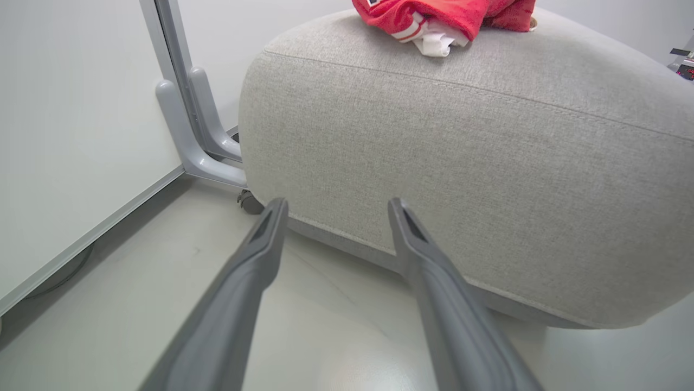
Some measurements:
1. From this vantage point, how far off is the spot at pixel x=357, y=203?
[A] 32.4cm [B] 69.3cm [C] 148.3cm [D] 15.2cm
[A] 32.4cm
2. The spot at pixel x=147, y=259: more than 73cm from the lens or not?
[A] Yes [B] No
[B] No
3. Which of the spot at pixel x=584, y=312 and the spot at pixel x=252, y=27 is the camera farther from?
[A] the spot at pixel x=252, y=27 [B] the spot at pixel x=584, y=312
[A] the spot at pixel x=252, y=27
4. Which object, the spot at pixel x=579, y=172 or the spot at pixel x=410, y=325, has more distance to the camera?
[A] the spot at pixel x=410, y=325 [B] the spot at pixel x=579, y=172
[A] the spot at pixel x=410, y=325
